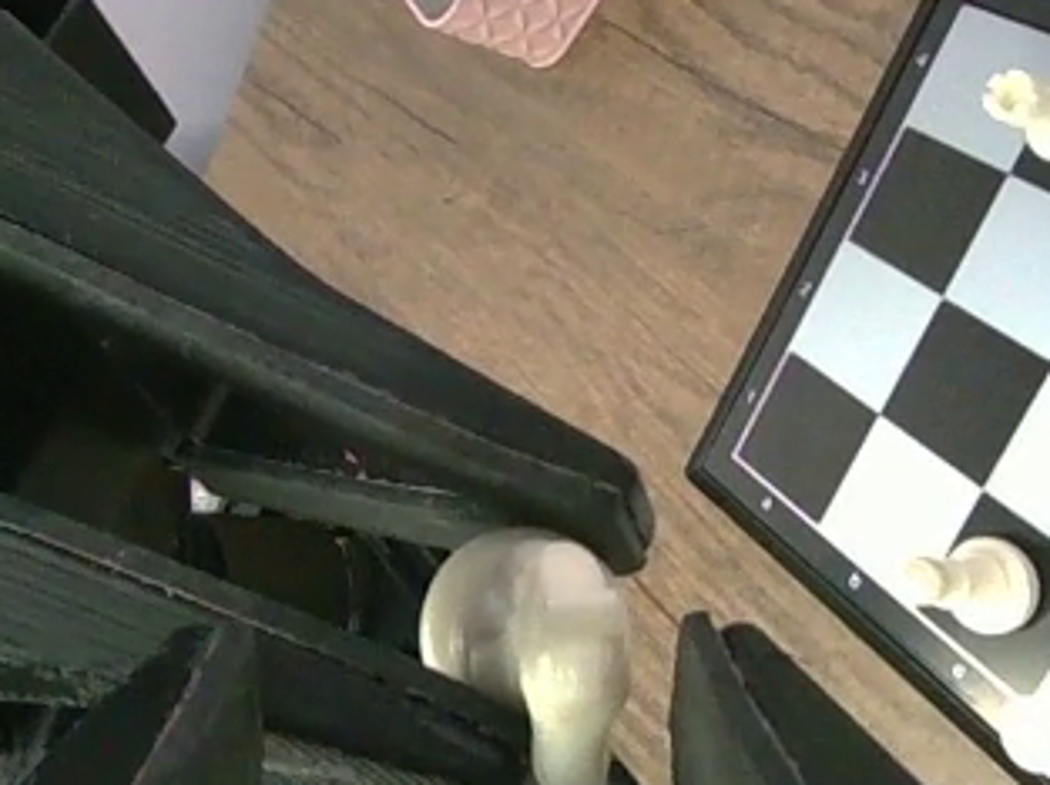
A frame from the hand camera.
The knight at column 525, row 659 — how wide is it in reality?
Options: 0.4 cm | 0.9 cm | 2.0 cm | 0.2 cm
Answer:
2.0 cm
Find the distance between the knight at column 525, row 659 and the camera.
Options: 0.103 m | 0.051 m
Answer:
0.103 m
